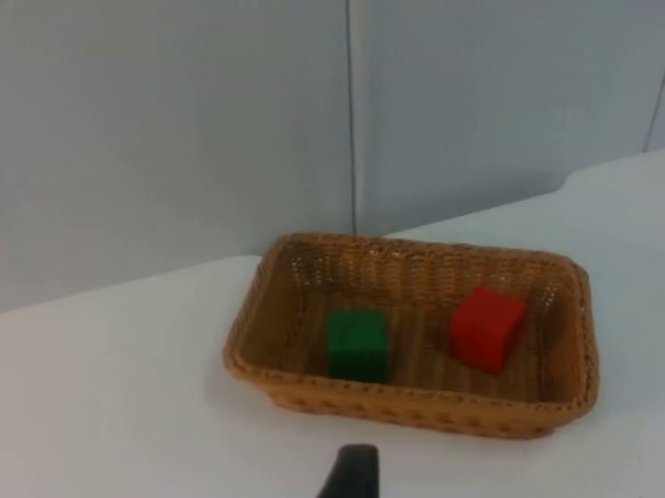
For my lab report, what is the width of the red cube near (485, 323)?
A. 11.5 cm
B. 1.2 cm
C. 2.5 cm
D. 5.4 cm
D
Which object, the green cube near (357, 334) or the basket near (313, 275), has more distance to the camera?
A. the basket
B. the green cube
A
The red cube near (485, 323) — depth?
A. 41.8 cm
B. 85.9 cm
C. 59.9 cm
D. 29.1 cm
C
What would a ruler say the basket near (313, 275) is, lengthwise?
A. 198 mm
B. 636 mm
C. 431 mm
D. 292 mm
D
